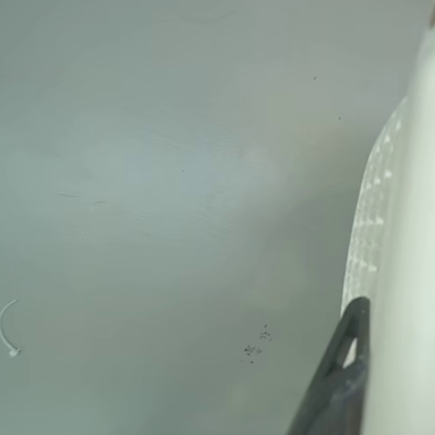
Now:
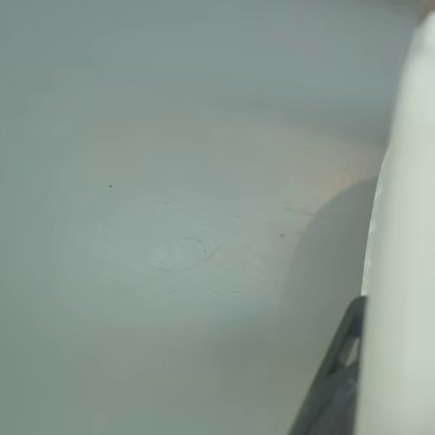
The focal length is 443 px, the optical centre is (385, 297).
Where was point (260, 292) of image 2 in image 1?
[260, 1]
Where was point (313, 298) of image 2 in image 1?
[294, 11]
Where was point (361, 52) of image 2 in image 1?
out of view
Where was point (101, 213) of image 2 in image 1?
out of view
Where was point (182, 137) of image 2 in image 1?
out of view
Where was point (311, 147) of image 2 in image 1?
out of view
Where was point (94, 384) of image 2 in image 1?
[156, 44]
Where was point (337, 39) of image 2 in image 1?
out of view
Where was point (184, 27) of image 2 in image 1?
out of view
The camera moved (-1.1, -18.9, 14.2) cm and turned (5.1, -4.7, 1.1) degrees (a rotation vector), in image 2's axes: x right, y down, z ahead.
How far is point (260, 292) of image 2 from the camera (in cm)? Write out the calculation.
Same point in image 1: (260, 1)
Lens distortion: too large to triangulate
Depth by eye ≈ 20.8 cm
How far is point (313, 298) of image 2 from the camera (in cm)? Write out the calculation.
Same point in image 1: (294, 11)
Lens distortion: too large to triangulate
Depth by eye ≈ 21.3 cm
